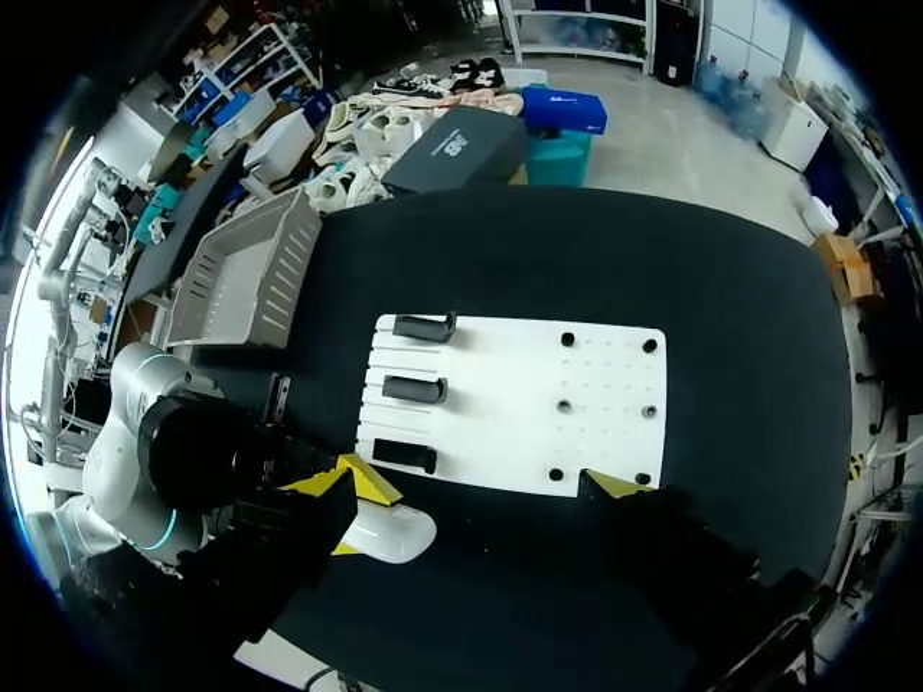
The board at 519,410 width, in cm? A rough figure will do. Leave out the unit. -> 16
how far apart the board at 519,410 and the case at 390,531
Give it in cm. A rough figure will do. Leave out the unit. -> 17
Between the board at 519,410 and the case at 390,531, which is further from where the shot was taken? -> board
